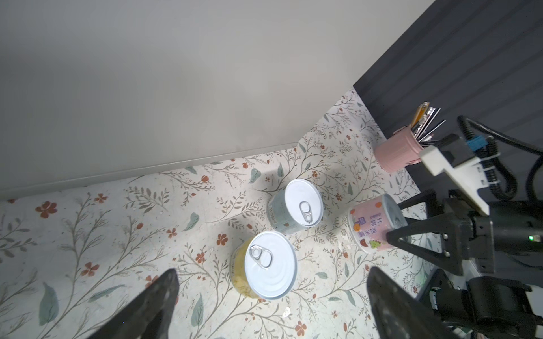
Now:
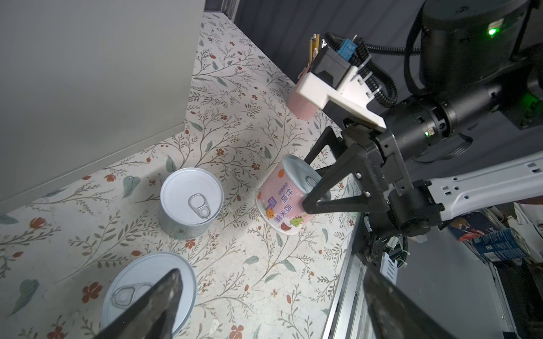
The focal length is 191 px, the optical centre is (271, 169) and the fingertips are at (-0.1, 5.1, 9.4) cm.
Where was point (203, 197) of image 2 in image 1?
[309, 206]
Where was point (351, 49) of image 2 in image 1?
[481, 143]
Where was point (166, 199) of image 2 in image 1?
[287, 196]
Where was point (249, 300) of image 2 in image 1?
[314, 308]
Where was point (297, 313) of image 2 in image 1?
out of view
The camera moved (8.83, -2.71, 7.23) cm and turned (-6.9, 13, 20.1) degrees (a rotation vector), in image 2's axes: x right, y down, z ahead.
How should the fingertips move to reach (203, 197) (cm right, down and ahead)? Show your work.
Match in image 1: (309, 206)
Lens distortion: small
Without the rotation = (309, 206) rotated by (6.9, -13, -20.1) degrees = (272, 175)
Parallax in x = 272 − 203 = 69 px
Pixels from centre = 272 − 271 = 1 px
Depth = (focal length × move right − pixels from centre × move ahead) / parallax = (191 × 8.83 − 1 × 7.23) / 69 = (1686.53 − 7.23) / 69 = 1679.3 / 69 = 24.3 cm
Right of the camera ≈ -8.7 cm
Down from the camera ≈ 3.3 cm
From the fingertips = (right, down, depth) − fingertips = (-8.7, 3.3, 24.3) − (-0.1, 5.1, 9.4) = (-8.6, -1.8, 14.9) cm
Between the fingers? no
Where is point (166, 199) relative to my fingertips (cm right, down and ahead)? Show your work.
Match in image 1: (287, 196)
Lens distortion: small
Without the rotation = (287, 196) rotated by (6.9, -13, -20.1) degrees = (249, 174)
Parallax in x = 249 − 166 = 83 px
Pixels from centre = 249 − 271 = -22 px
Depth = (focal length × move right − pixels from centre × move ahead) / parallax = (191 × 8.83 − (-22) × 7.23) / 83 = (1686.53 − (-159.06)) / 83 = 1845.59 / 83 = 22.2 cm
Right of the camera ≈ -12.2 cm
Down from the camera ≈ 3.3 cm
From the fingertips = (right, down, depth) − fingertips = (-12.2, 3.3, 22.2) − (-0.1, 5.1, 9.4) = (-12.1, -1.8, 12.8) cm
Between the fingers? no
